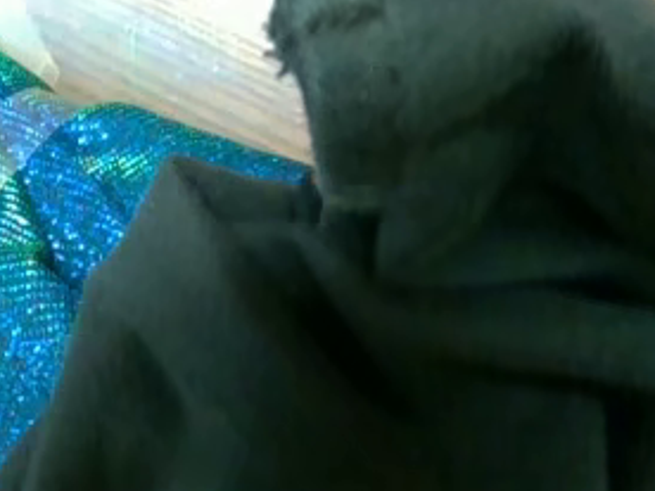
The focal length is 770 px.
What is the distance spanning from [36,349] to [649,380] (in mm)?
91

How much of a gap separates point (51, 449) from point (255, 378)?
0.030m

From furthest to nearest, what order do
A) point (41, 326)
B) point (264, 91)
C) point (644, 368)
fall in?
point (264, 91) → point (41, 326) → point (644, 368)

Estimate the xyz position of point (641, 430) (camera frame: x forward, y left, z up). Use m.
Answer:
(0.097, -0.038, -0.023)

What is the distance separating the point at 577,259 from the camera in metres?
0.102

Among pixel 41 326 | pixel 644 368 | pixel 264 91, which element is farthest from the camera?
pixel 264 91

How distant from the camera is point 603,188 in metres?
0.102

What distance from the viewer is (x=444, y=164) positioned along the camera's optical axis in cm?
10.2

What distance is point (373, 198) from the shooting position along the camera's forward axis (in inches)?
4.04

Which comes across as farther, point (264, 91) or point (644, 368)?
point (264, 91)

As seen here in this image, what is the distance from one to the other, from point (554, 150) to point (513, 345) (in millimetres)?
26

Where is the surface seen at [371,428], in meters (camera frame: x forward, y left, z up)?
(0.095, -0.005, -0.022)

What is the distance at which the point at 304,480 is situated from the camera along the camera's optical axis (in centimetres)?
9.2

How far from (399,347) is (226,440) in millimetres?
25

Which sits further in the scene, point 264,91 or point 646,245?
point 264,91

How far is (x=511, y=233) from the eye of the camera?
10.3cm

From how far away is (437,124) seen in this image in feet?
0.336

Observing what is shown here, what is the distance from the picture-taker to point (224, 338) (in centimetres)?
9.9

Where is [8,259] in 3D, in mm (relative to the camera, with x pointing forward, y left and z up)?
(129, 56, -2)

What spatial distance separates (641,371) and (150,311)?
0.207 feet

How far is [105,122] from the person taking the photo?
0.145m

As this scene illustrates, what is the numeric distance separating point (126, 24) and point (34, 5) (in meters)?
0.029

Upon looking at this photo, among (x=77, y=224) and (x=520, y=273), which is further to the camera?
(x=77, y=224)
